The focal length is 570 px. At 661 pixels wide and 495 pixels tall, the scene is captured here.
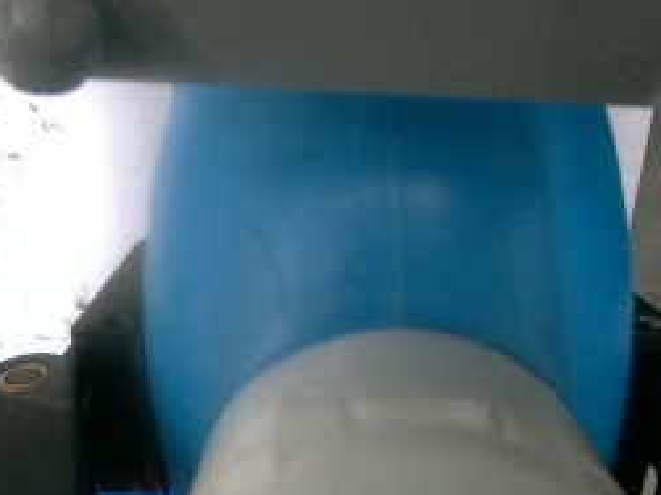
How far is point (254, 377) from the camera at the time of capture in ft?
0.232

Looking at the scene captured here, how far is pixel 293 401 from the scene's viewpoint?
0.062 m

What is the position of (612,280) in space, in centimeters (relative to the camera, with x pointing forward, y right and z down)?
(8.0, 3.8, 0.4)

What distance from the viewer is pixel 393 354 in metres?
0.066

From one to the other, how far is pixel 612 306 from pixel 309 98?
0.162 feet

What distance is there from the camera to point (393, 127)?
73mm

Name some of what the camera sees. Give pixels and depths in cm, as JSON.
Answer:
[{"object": "pale cap", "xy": [393, 459], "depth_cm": 5.3}]

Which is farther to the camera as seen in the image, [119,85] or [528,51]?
[119,85]

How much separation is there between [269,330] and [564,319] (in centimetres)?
3.8

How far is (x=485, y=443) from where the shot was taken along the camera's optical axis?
5.5 centimetres

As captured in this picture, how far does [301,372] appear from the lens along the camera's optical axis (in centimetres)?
6.6

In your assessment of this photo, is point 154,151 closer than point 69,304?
Yes

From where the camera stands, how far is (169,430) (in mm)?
80

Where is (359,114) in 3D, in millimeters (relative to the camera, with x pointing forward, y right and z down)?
(74, 4, -17)

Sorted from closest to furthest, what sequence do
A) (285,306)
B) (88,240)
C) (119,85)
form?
(285,306) → (119,85) → (88,240)

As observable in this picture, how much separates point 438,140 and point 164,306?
44 millimetres

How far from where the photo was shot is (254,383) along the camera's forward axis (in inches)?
2.73

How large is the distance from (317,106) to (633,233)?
0.367m
